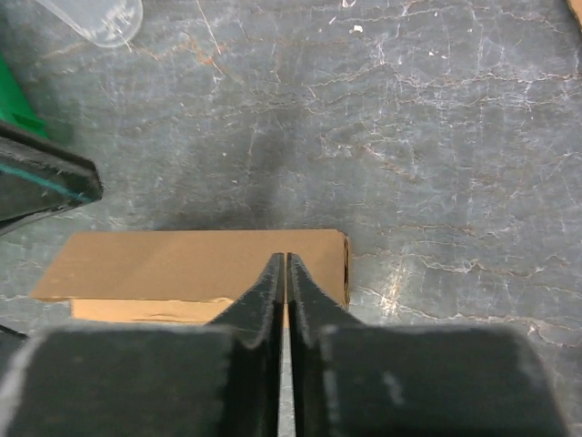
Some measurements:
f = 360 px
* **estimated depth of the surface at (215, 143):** 32 centimetres
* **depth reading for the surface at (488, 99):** 28 centimetres
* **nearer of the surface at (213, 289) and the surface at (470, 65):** the surface at (213, 289)
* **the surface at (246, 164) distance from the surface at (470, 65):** 20 centimetres
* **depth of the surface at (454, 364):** 3 centimetres
